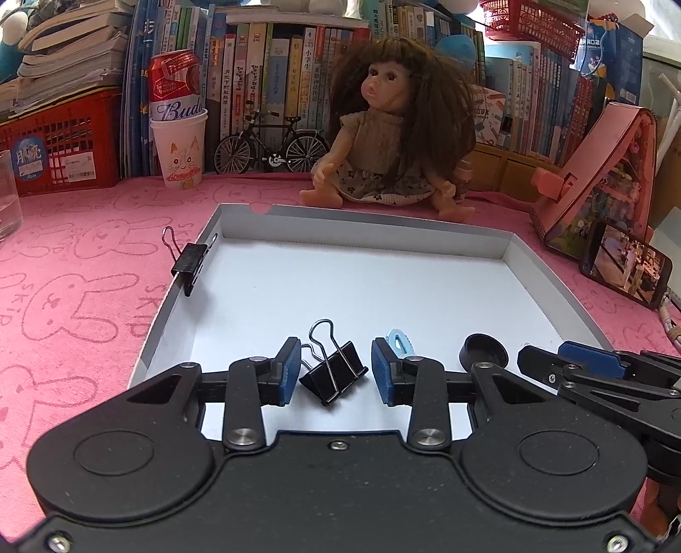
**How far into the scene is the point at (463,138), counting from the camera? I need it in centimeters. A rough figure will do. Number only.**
35

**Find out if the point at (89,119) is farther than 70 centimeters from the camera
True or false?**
false

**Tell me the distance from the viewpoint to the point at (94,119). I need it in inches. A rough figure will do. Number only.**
12

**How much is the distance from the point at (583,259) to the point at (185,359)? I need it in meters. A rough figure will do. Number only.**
0.45

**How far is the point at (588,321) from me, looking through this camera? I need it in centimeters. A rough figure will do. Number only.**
20

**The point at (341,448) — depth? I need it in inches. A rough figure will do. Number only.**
2

